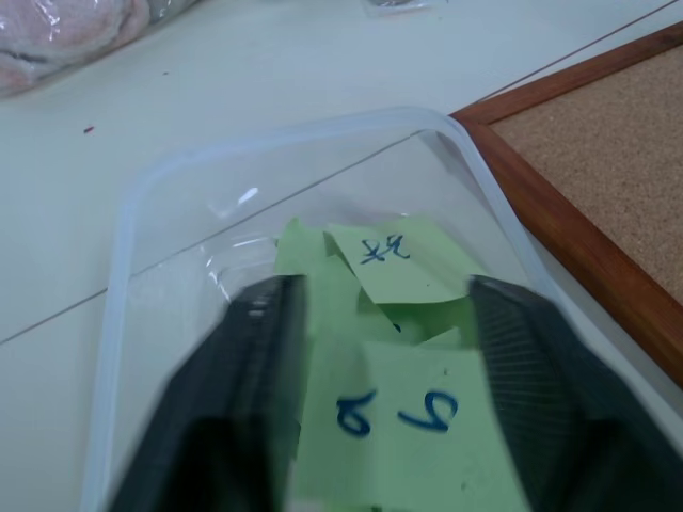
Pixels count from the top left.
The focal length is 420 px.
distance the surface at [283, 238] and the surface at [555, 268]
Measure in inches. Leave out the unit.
5.1
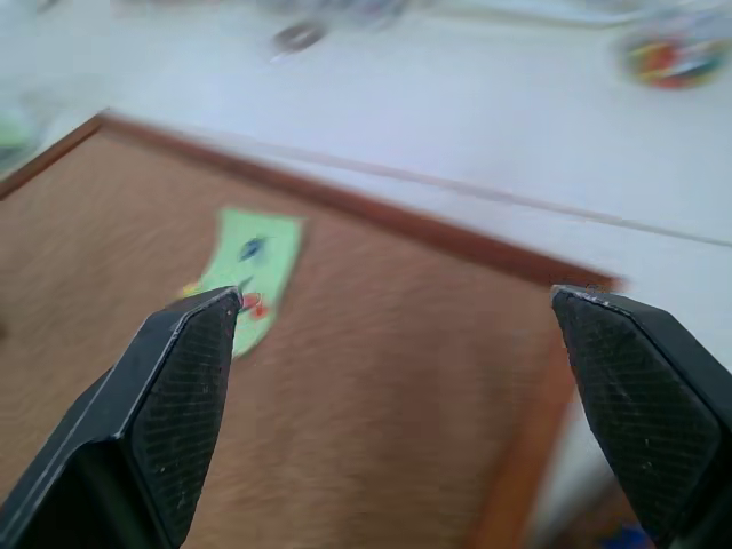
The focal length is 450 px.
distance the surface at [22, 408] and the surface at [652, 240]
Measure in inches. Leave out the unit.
12.5
